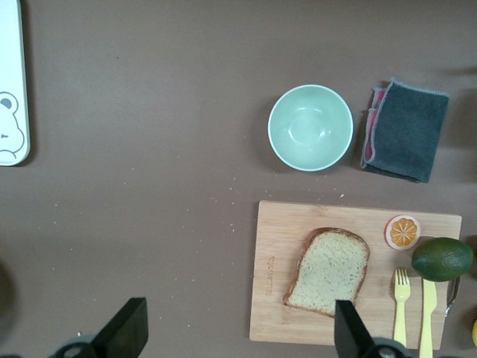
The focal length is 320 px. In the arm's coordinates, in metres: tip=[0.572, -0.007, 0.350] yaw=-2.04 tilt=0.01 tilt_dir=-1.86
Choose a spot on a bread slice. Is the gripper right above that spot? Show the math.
Bread slice: at (331, 268)
Spot straight below the gripper: (254, 203)
Offset right in the image ≈ 0.122 m
Offset up in the image ≈ -0.104 m
Image right, in the arm's axes = (cos(yaw), sin(yaw)) = (cos(-2.04), sin(-2.04)) = (-0.452, -0.892)
Image up, in the arm's axes = (-sin(yaw), cos(yaw)) = (0.892, -0.452)
Move = offset right × image right + offset up × image up = 0.122 × (-0.452, -0.892) + (-0.104) × (0.892, -0.452) = (-0.148, -0.062) m
New position = tip + move = (0.572, -0.007) + (-0.148, -0.062) = (0.424, -0.069) m
Length of the move = √((-0.148)² + (-0.062)²) = 0.160 m
Lined up (within 0.02 m)? 0.160 ≥ 0.02, so no
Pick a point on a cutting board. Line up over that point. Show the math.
Cutting board: at (285, 223)
Spot straight below the gripper: (254, 203)
Offset right in the image ≈ 0.049 m
Offset up in the image ≈ -0.030 m
Image right, in the arm's axes = (cos(yaw), sin(yaw)) = (cos(-2.04), sin(-2.04)) = (-0.452, -0.892)
Image up, in the arm's axes = (-sin(yaw), cos(yaw)) = (0.892, -0.452)
Move = offset right × image right + offset up × image up = 0.049 × (-0.452, -0.892) + (-0.030) × (0.892, -0.452) = (-0.049, -0.030) m
New position = tip + move = (0.572, -0.007) + (-0.049, -0.030) = (0.523, -0.037) m
Length of the move = √((-0.049)² + (-0.030)²) = 0.057 m
Already lined up (within 0.02 m)? 0.057 ≥ 0.02, so no
